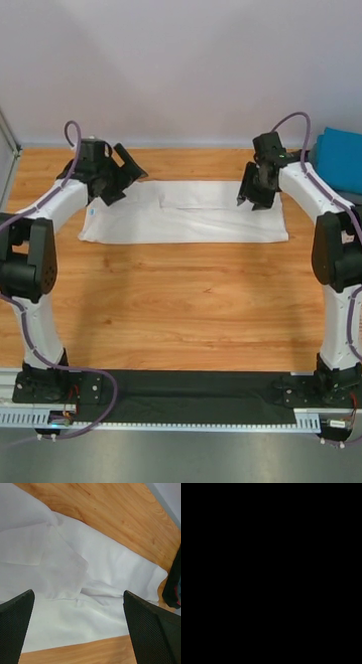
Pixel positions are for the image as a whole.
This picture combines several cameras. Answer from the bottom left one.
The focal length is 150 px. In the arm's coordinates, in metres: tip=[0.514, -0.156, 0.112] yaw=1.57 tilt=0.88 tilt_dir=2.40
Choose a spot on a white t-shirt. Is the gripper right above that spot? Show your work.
White t-shirt: at (9, 537)
Going straight down, the gripper lands at: (37, 575)
Offset right in the image ~ -0.032 m
Offset up in the image ~ 0.053 m
Image right, in the arm's axes = (cos(yaw), sin(yaw)) = (cos(1.57), sin(1.57)) = (0.001, 1.000)
Image up, in the arm's axes = (-sin(yaw), cos(yaw)) = (-1.000, 0.001)
Move = offset right * image right + offset up * image up = -0.032 * (0.001, 1.000) + 0.053 * (-1.000, 0.001) = (-0.053, -0.032) m
Goal = tip + move = (0.514, -0.156) + (-0.053, -0.032) = (0.461, -0.188) m
Distance to move = sqrt((-0.053)**2 + (-0.032)**2) = 0.062 m
Lined up (within 0.02 m)? 0.062 >= 0.02, so no
